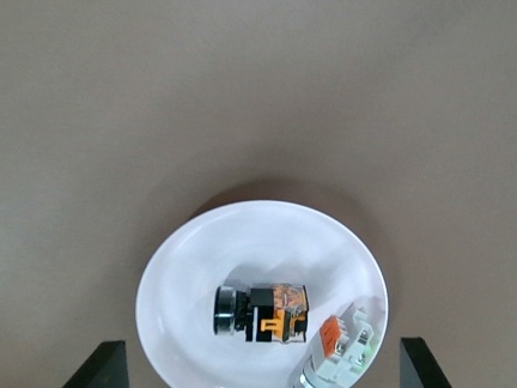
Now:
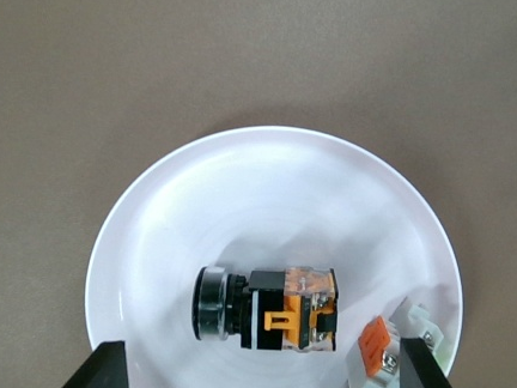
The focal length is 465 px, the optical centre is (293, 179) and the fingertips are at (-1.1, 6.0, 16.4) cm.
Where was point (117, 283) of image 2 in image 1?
[156, 294]
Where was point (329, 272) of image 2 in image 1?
[302, 288]
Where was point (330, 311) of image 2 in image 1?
[303, 318]
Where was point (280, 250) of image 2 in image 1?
[269, 273]
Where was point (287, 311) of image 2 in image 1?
[276, 318]
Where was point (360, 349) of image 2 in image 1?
[321, 336]
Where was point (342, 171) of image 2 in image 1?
[312, 225]
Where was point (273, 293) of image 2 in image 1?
[267, 308]
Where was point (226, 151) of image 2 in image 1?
[232, 212]
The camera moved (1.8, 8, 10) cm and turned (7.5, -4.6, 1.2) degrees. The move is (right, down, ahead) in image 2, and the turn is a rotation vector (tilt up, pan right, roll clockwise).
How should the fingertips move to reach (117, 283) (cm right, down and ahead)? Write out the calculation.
Match in image 1: (156, 294)
Lens distortion: small
Without the rotation = (156, 294) rotated by (-7.5, 4.6, -1.2) degrees = (194, 361)
Shift in y = 361 − 283 = 78 px
Pixels from centre = 361 − 179 = 182 px
Depth = (focal length × move down − pixels from centre × move ahead) ÷ shift = (465 × 8 − 182 × 10) ÷ 78 = (3720 − 1820) ÷ 78 = 1900 ÷ 78 = 24.4 cm
Right of the camera = (x − centre x) × depth ÷ focal length = (117 − 293) × 24.4 ÷ 465 = -9.2 cm
Down from the camera = (y − centre y) × depth ÷ focal length = (283 − 179) × 24.4 ÷ 465 = 5.5 cm
From the fingertips = (right, down, depth) − fingertips = (-9.2, 5.5, 24.4) − (-1.1, 6.0, 16.4) = (-8.1, -0.5, 8.0) cm
Between the fingers? no
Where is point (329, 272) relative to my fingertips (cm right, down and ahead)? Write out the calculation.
Match in image 1: (302, 288)
Lens distortion: small
Without the rotation = (302, 288) rotated by (-7.5, 4.6, -1.2) degrees = (344, 355)
Shift in y = 355 − 272 = 83 px
Pixels from centre = 355 − 179 = 176 px
Depth = (focal length × move down − pixels from centre × move ahead) ÷ shift = (465 × 8 − 176 × 10) ÷ 83 = (3720 − 1760) ÷ 83 = 1960 ÷ 83 = 23.6 cm
Right of the camera = (x − centre x) × depth ÷ focal length = (329 − 293) × 23.6 ÷ 465 = 1.8 cm
Down from the camera = (y − centre y) × depth ÷ focal length = (272 − 179) × 23.6 ÷ 465 = 4.7 cm
From the fingertips = (right, down, depth) − fingertips = (1.8, 4.7, 23.6) − (-1.1, 6.0, 16.4) = (2.9, -1.3, 7.2) cm
Between the fingers? no
